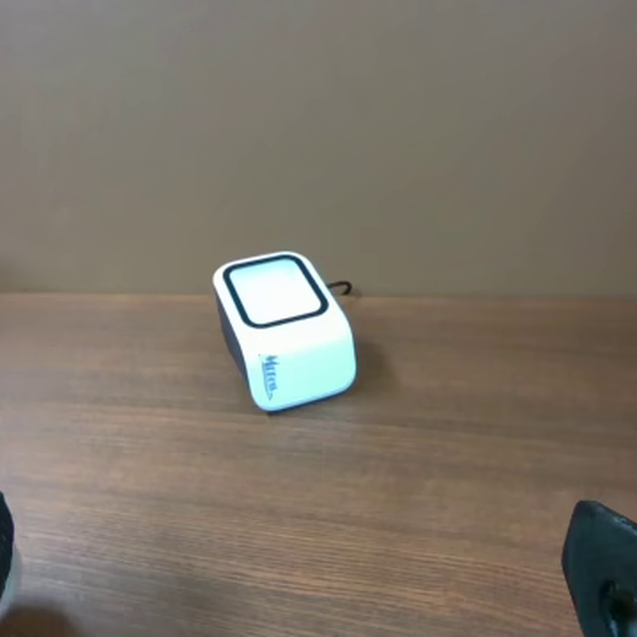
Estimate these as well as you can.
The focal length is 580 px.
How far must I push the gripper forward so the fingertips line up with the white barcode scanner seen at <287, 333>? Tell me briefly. Approximately 12.8 in.
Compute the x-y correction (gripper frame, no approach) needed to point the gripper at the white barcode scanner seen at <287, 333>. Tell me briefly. Go 0.1 in to the left and 4.9 in down.
